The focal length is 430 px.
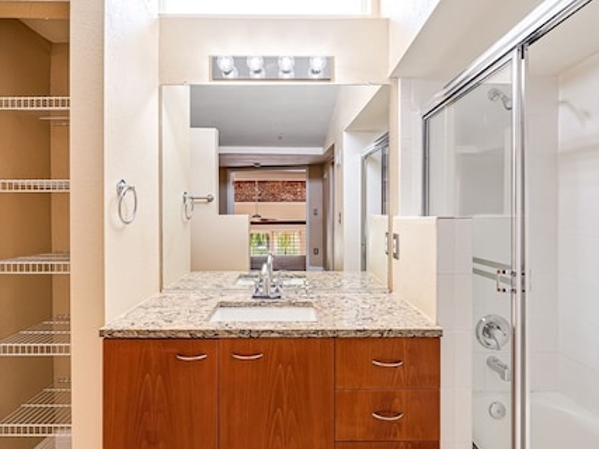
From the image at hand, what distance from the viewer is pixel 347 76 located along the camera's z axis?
223 cm

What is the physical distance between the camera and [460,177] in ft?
6.88

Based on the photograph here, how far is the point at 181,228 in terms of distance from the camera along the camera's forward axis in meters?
2.26

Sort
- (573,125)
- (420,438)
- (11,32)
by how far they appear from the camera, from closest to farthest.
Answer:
(420,438), (11,32), (573,125)

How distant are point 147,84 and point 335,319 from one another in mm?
1386

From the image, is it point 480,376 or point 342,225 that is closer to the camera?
point 480,376

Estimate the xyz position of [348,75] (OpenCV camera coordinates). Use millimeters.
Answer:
(250, -771, 2230)

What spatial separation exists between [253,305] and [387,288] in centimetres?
70

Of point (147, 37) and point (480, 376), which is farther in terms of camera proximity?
point (147, 37)

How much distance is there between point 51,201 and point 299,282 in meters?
1.36

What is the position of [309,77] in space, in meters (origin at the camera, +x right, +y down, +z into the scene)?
(0.05, -0.76, 2.23)

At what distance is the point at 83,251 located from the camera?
1.57m

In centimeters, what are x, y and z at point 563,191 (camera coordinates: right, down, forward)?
(141, -18, 236)

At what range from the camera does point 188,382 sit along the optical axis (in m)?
1.55

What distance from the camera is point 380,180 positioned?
2.30 m

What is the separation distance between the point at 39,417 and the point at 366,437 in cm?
149

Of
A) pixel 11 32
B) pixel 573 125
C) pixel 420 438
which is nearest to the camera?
pixel 420 438

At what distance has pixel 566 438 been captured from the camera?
2188 mm

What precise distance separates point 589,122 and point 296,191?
58.9 inches

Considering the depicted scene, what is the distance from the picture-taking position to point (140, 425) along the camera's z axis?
1.54 m

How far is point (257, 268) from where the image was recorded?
2298 mm

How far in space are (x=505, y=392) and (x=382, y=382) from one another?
42cm
